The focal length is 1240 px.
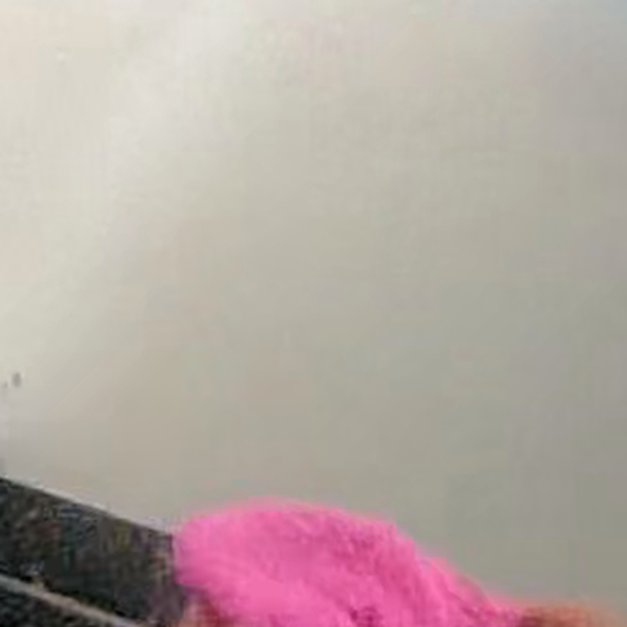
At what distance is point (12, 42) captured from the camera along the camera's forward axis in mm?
2065

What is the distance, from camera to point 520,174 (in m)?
1.906

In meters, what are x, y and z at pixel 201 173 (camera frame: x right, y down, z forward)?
(-0.178, -0.226, 2.019)

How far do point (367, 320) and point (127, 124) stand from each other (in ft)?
1.611

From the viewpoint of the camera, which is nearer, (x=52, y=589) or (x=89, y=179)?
(x=52, y=589)

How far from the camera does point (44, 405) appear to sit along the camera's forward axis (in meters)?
2.000

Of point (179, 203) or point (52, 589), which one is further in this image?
point (179, 203)

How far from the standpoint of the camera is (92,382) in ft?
6.614

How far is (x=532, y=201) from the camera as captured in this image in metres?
1.900

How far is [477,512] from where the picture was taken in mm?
1963

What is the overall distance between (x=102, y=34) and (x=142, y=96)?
0.121 m

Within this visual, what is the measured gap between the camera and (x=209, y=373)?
202.9 centimetres

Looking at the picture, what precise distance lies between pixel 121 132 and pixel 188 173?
0.397ft

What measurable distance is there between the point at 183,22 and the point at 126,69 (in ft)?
0.387

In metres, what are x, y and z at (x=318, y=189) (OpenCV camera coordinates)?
(0.009, -0.201, 2.019)

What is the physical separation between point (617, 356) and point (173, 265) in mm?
719

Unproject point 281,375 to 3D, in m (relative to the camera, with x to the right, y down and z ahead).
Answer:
(-0.050, 0.100, 2.030)

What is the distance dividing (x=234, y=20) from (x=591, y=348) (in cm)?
76.7

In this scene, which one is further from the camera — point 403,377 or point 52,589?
point 403,377

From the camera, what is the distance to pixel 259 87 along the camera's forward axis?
2.009 meters

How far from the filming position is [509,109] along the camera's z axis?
1.917 meters
